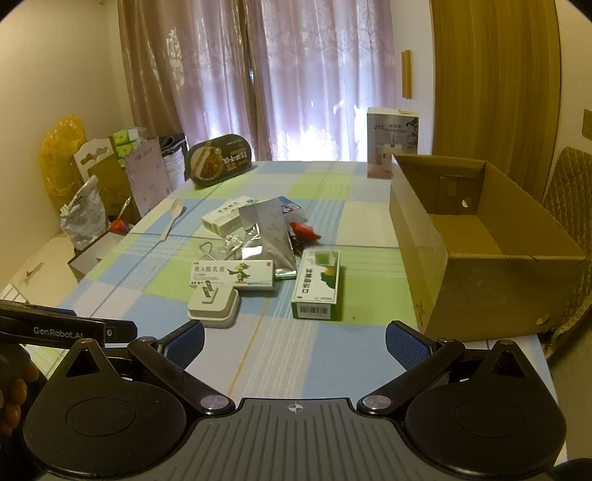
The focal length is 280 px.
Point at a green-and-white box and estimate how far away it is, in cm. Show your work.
Location: (317, 281)
Opposite edges: (296, 283), (338, 286)
Size in the image = sqrt((338 - 296)**2 + (286 - 283)**2) = 42 px
Actual size ~ 5.5 cm
Depth = focal length * actual size / size in the image = 280 * 5.5 / 42 = 36.7 cm
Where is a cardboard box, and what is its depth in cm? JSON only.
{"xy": [492, 268], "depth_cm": 21.8}
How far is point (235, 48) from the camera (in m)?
1.287
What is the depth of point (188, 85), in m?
1.484
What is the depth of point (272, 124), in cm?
155.5
